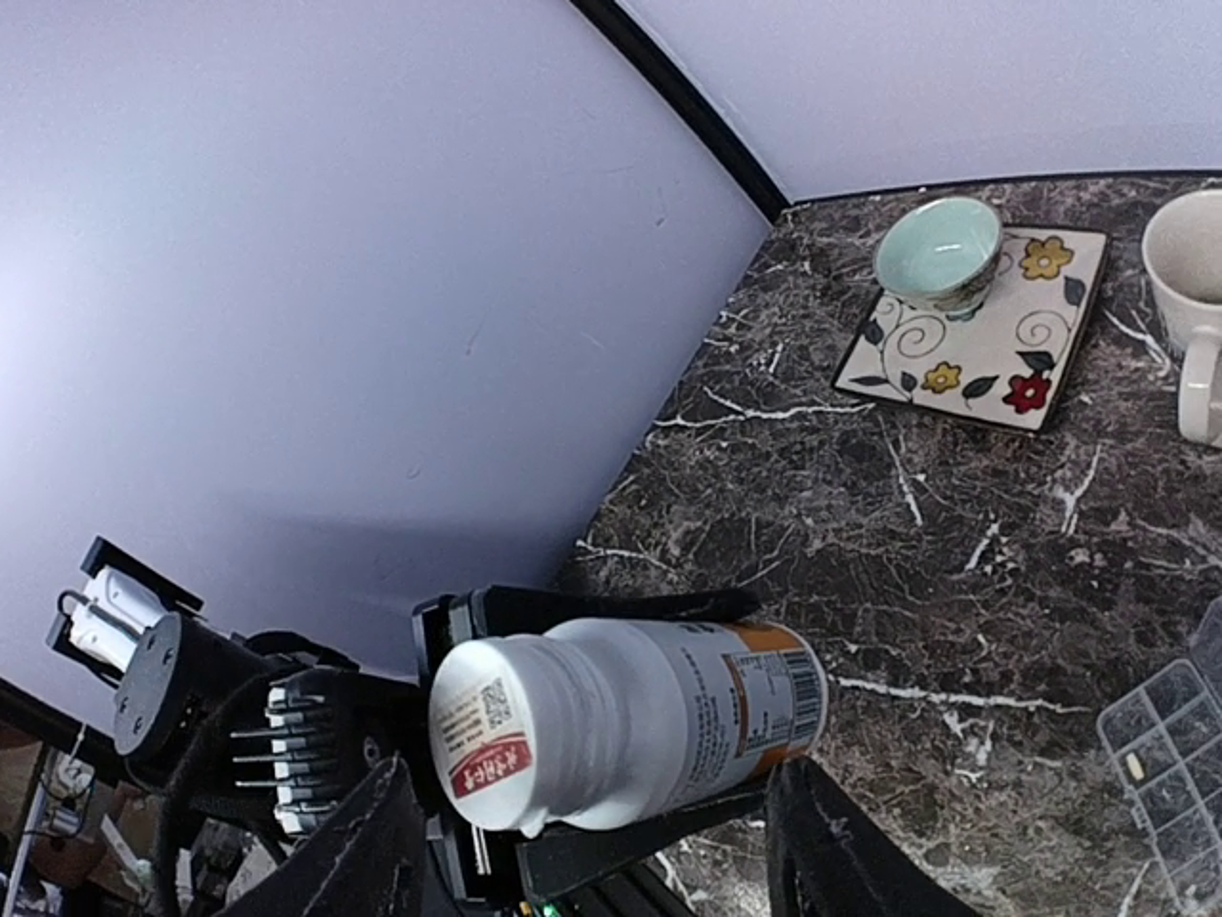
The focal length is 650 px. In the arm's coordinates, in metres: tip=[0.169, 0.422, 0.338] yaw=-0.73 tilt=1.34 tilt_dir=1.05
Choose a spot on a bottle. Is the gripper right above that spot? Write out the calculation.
Bottle: pixel (596, 725)
Spot straight below the gripper: (998, 880)
Gap right in the picture ~ -0.010 m
Gap up in the picture ~ 0.018 m
Picture right, in the arm's axes = (cos(yaw), sin(yaw)) = (cos(-0.73), sin(-0.73)) = (0.745, -0.667)
Picture up, in the arm's axes = (-sin(yaw), cos(yaw)) = (0.667, 0.745)
Move = gap right * picture right + gap up * picture up = -0.010 * (0.745, -0.667) + 0.018 * (0.667, 0.745) = (0.005, 0.020) m
Target = tip + move = (0.169, 0.422) + (0.005, 0.020) = (0.174, 0.442) m
Length of the move = sqrt(0.005**2 + 0.020**2) = 0.021 m
Lined up (within 0.02 m)? 0.021 >= 0.02, so no
